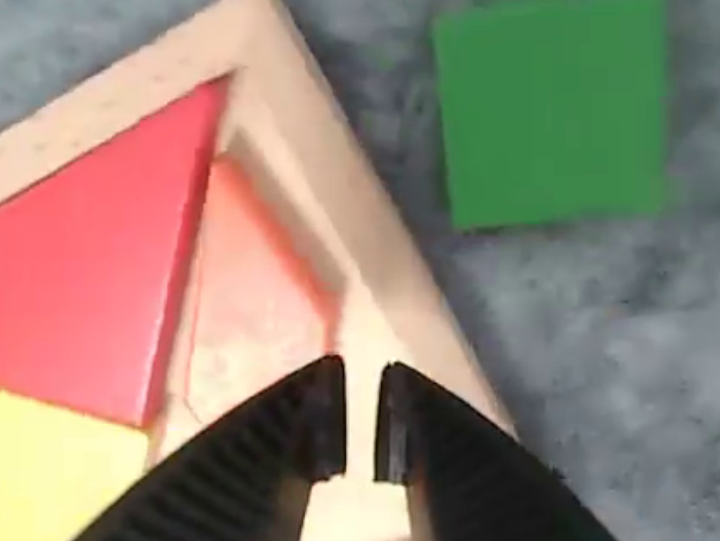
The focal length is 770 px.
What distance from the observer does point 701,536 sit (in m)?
0.16

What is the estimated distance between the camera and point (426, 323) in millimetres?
142

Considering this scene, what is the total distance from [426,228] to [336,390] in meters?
0.04

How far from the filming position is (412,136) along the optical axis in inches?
5.39

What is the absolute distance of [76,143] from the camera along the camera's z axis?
0.454ft

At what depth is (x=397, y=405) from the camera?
11.8 centimetres

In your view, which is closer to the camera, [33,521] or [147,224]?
[147,224]

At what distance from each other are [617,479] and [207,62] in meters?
0.11

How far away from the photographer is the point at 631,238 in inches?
5.45

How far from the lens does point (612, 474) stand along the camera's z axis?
15.6 centimetres

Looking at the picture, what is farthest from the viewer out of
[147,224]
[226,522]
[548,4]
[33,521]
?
[33,521]

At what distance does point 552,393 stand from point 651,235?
3.7cm

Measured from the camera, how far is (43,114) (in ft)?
0.45

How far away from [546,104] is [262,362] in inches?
2.85

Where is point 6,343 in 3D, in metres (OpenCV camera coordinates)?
(-0.068, 0.014, 0.155)

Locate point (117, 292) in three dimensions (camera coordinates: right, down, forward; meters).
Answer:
(-0.045, 0.004, 0.148)

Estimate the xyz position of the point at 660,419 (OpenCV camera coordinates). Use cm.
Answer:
(5.9, 2.9, 15.0)

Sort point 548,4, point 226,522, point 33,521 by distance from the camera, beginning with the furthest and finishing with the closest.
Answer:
point 33,521 → point 548,4 → point 226,522

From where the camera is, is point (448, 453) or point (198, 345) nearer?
point (448, 453)

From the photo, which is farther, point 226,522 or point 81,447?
point 81,447

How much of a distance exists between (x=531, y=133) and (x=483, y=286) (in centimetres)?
3.3

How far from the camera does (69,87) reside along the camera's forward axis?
142 mm

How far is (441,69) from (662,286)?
0.06 meters
